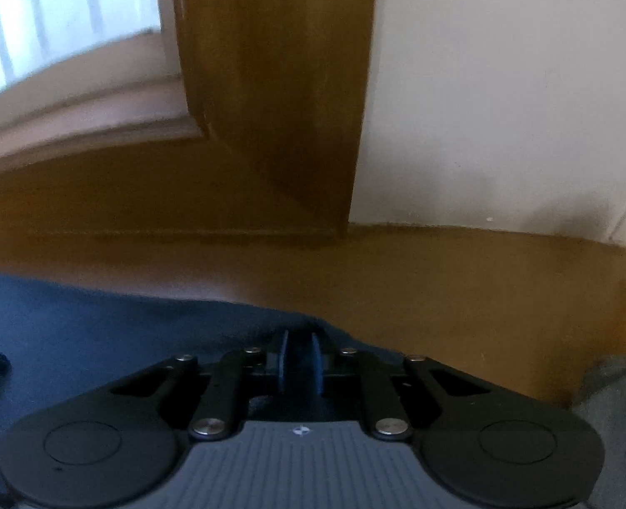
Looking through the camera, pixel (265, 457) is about five centimetres away.
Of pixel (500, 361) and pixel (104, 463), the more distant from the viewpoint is pixel (500, 361).
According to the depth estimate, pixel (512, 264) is twenty-two centimetres from the camera.
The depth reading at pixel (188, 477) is four centimetres.
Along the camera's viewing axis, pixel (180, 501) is three centimetres out.
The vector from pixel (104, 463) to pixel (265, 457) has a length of three centimetres.
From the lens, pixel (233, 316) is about fifteen centimetres away.
